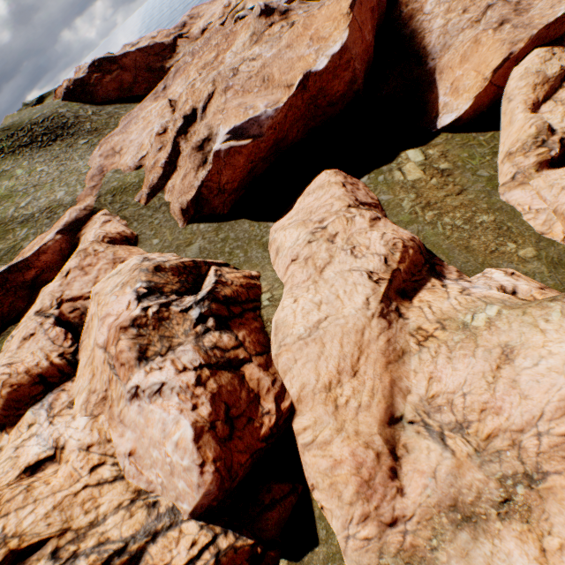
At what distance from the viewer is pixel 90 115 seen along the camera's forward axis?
49.4m

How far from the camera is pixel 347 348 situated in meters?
15.2

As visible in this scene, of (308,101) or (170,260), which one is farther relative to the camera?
(308,101)

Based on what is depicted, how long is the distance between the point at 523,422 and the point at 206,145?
2944 centimetres

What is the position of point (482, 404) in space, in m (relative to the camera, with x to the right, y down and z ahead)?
(8.40, 5.14, 11.87)

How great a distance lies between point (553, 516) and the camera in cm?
964

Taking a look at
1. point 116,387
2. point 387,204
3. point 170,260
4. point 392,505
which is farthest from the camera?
point 387,204

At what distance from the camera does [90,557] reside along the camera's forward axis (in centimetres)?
1091

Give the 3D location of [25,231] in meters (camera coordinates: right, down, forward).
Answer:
(-29.63, -5.85, 32.53)

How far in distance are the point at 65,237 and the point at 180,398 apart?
25084 millimetres

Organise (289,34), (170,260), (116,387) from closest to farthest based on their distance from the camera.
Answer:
(116,387)
(170,260)
(289,34)

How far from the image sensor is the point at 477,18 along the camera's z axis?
2855 centimetres

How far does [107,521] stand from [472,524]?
15.1 metres

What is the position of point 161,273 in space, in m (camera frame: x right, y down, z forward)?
(-7.78, -0.60, 18.25)

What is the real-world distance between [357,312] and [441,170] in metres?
17.4

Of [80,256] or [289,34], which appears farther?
[289,34]

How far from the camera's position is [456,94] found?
26.9 meters

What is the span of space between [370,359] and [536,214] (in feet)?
53.4

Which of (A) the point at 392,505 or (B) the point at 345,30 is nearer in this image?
(A) the point at 392,505

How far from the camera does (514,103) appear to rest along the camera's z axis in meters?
22.3

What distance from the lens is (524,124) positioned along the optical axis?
21.2 metres

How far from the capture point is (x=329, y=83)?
2791 cm

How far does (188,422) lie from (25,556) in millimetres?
7448
